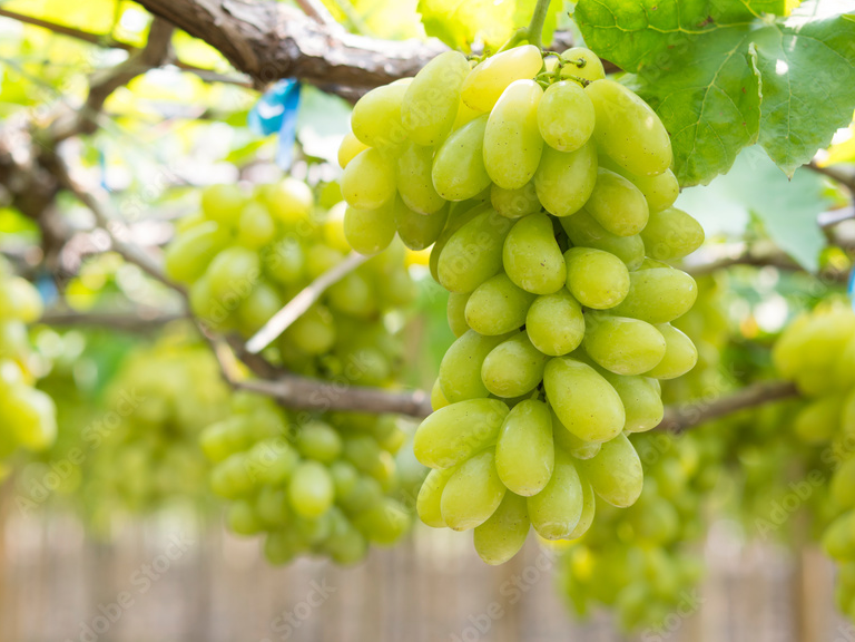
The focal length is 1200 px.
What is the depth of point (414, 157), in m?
0.483
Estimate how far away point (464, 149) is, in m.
0.457
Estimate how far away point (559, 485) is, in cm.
44.2
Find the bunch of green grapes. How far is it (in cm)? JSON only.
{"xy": [531, 278], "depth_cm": 45.0}
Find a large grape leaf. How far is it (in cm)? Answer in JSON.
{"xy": [737, 57], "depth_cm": 48.8}
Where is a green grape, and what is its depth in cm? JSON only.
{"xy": [513, 136], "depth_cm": 44.0}
